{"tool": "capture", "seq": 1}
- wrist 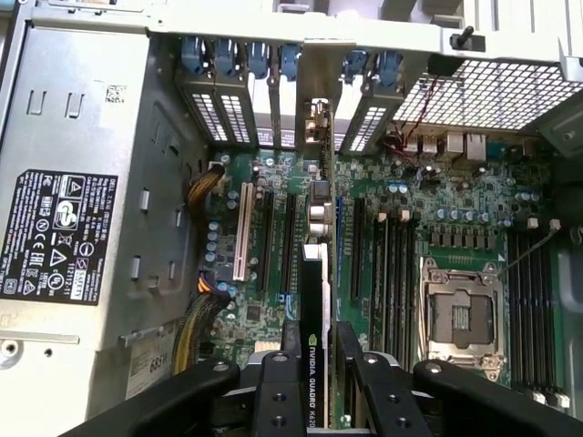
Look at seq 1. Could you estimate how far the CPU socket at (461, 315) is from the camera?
31.3 cm
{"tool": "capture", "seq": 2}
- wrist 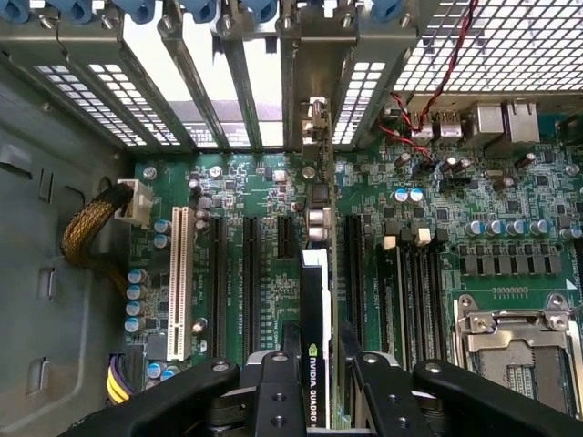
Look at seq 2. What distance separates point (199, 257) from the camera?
21.4 cm
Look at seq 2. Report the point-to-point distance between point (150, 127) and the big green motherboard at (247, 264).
9.3 cm
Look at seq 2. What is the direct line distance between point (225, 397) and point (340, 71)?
12.4 cm
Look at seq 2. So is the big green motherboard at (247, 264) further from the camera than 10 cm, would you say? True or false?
true
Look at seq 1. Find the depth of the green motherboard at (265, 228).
32.2 cm
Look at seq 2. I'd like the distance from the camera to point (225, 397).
10.0 cm
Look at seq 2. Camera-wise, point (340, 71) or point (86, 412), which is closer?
point (340, 71)
